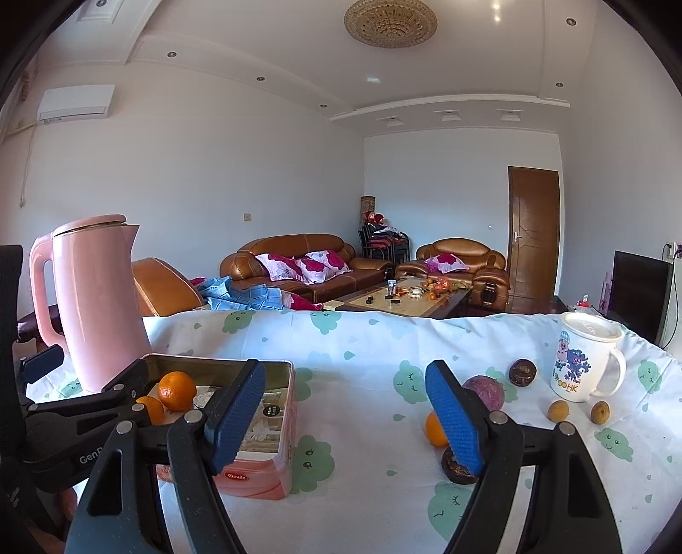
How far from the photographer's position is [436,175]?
3.903 metres

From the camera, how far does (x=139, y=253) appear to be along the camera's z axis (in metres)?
1.795

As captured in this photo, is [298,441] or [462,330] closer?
[298,441]

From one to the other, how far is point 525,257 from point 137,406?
4506mm

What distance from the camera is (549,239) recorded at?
3.124 metres

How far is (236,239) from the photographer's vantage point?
105.94 inches

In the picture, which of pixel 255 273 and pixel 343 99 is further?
pixel 343 99

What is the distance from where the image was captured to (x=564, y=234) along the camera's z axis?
291.9cm

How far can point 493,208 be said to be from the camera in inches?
138.75

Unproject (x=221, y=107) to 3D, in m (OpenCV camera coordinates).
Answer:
(-1.374, -2.084, 2.144)

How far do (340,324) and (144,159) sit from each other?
2565 mm

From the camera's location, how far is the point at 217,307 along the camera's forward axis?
3.573 feet

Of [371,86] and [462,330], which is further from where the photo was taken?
[371,86]

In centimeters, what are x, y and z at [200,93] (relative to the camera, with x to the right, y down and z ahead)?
(-154.2, -215.2, 188.1)

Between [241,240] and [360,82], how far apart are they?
253.9 centimetres

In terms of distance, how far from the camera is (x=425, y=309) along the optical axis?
64.82 inches

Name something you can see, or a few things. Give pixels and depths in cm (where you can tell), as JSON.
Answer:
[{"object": "purple round fruit", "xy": [486, 390], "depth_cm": 21.5}, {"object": "white lidded mug", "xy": [584, 358]}]

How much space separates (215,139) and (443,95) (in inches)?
117.54
